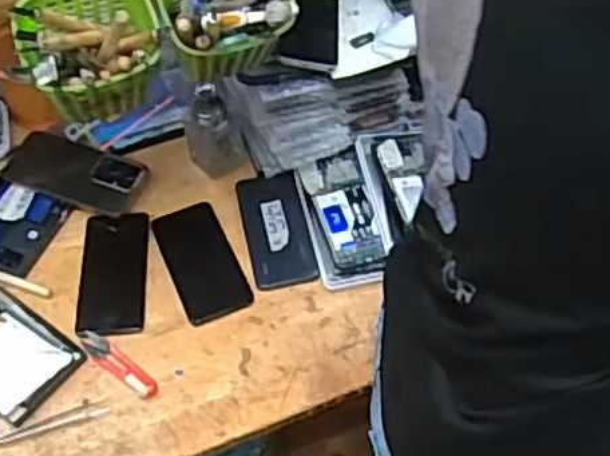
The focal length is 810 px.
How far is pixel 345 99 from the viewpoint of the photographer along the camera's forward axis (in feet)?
3.04

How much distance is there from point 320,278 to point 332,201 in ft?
0.30

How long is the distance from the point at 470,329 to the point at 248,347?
394 mm

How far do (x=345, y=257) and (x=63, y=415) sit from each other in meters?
0.33

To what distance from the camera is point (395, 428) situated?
0.62m

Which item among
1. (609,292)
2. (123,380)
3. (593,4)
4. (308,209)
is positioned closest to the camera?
(593,4)

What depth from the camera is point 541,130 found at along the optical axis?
0.36m

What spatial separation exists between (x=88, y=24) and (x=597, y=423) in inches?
18.72

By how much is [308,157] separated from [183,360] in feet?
0.86

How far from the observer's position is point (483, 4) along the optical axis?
359 mm

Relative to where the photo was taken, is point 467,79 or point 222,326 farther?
point 222,326

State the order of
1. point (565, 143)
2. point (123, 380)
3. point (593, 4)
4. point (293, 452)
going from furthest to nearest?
point (293, 452) → point (123, 380) → point (565, 143) → point (593, 4)

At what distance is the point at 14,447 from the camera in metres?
0.80

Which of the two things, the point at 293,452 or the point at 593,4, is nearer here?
the point at 593,4

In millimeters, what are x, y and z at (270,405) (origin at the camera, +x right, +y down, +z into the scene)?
(-34, 176, 813)

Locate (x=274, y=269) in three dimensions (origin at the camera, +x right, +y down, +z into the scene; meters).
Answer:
(-0.033, 0.046, 0.905)

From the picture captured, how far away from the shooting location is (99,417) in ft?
2.66

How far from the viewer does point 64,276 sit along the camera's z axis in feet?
2.98

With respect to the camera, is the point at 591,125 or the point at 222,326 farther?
the point at 222,326

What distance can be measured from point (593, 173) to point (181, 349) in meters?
0.58

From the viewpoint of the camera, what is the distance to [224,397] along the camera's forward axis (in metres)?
0.82

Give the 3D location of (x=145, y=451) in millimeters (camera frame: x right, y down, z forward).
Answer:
(-153, 214, 793)

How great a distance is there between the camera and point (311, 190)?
3.064 feet
